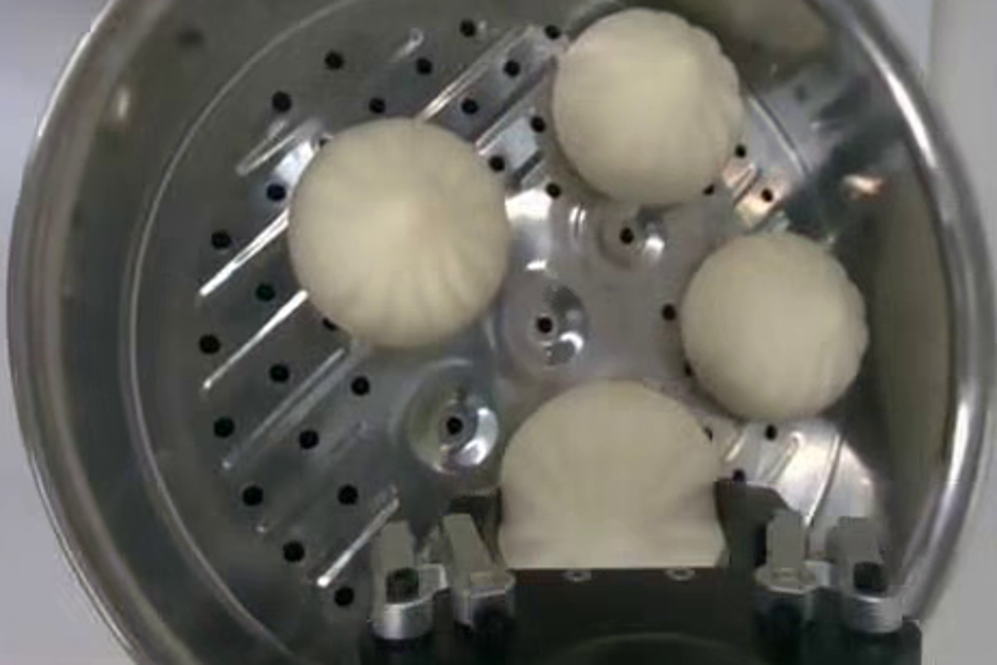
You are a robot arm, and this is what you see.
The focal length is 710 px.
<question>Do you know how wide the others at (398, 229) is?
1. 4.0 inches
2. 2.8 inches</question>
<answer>2</answer>
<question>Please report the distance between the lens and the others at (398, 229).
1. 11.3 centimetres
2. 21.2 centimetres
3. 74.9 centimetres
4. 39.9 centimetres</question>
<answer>2</answer>
